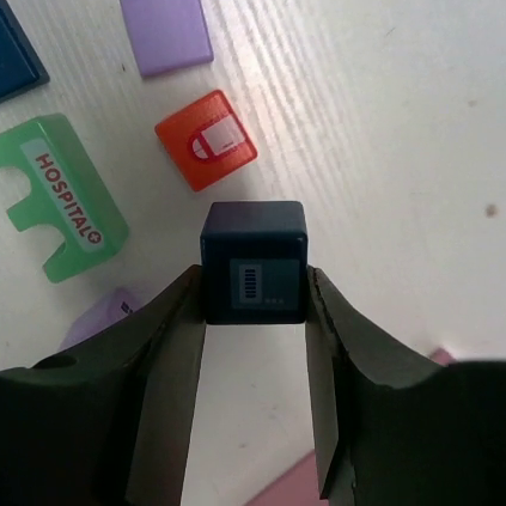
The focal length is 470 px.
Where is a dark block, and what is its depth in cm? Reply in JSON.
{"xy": [254, 247], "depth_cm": 12.8}
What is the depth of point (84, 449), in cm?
5.7
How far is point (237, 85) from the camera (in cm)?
20.4
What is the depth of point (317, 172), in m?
0.220
